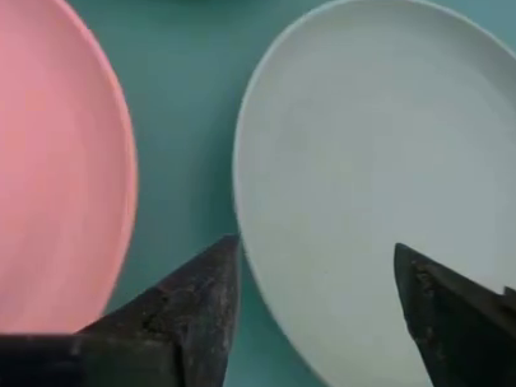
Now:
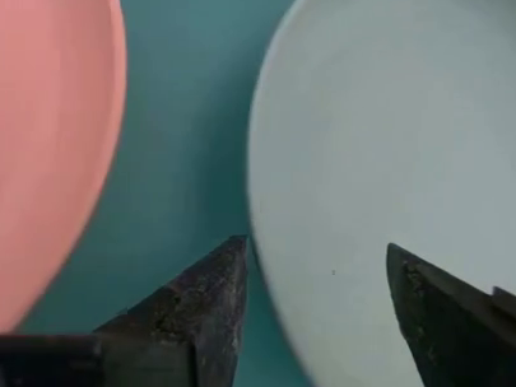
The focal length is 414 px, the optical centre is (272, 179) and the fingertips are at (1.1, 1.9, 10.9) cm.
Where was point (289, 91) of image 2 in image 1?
[268, 131]
